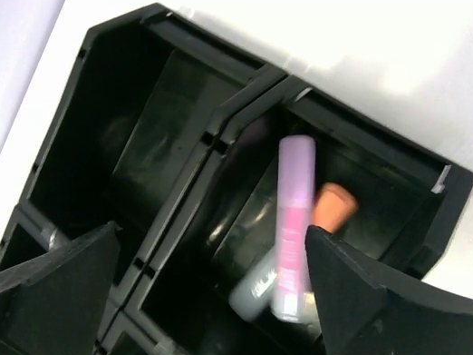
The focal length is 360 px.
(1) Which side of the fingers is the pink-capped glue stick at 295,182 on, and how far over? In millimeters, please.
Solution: 50 millimeters to the right
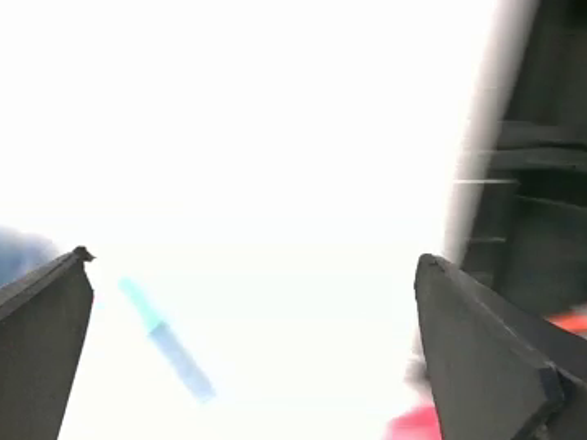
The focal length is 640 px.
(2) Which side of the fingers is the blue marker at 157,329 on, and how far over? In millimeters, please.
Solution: 70 millimeters to the left
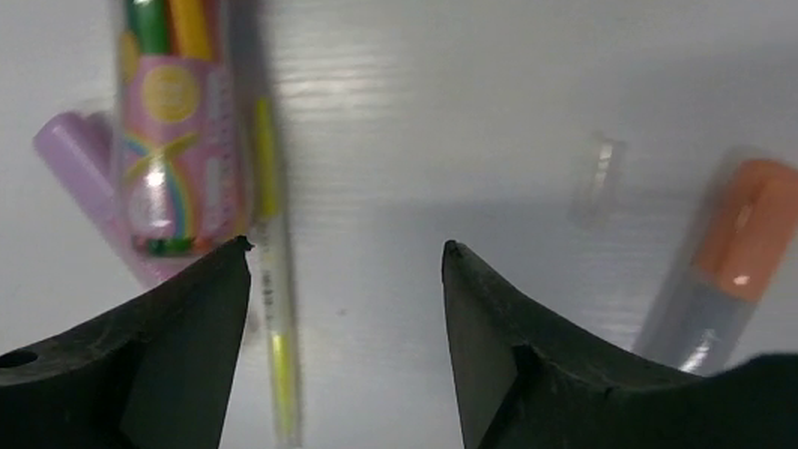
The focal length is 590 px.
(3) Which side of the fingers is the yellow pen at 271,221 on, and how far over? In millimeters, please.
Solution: 31 millimeters to the left
